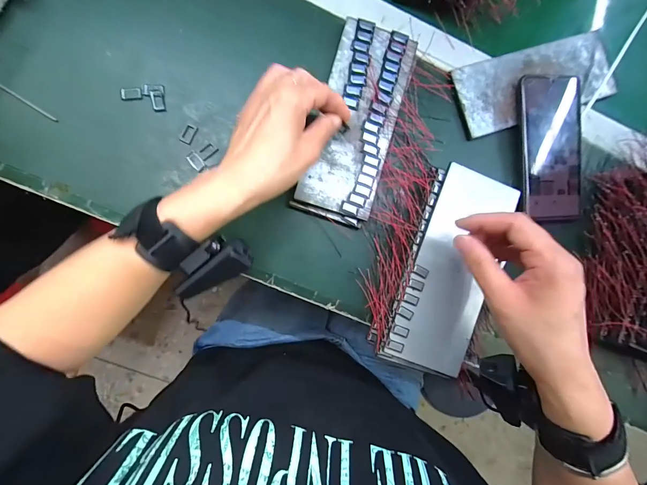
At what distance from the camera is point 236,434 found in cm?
21.9

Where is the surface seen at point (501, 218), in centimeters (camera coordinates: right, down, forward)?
(13.8, -1.8, 24.3)

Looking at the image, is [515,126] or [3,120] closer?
[3,120]

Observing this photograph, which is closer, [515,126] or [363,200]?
[363,200]

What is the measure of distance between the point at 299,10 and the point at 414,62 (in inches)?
5.48

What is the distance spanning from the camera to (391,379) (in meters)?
0.481

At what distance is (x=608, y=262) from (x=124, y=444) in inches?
18.99

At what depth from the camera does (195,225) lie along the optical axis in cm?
23.0

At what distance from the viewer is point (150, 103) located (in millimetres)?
319

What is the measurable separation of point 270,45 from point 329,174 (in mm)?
168

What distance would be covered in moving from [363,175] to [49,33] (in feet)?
1.139

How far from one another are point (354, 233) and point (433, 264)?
3.43 inches

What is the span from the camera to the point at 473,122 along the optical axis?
1.172ft

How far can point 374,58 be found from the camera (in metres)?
0.333

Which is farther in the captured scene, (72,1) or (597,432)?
(72,1)

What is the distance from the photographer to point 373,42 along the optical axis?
33.3 cm

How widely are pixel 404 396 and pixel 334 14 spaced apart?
20.38 inches

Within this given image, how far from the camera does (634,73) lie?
425 mm

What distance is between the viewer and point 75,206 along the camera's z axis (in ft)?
1.020

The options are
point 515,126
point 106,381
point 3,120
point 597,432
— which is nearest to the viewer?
point 597,432

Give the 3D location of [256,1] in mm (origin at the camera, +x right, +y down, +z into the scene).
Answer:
(-72, -260, 337)

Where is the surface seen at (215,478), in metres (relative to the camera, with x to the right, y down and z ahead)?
(-0.066, 0.144, 0.190)

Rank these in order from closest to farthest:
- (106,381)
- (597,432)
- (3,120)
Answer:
(597,432), (3,120), (106,381)
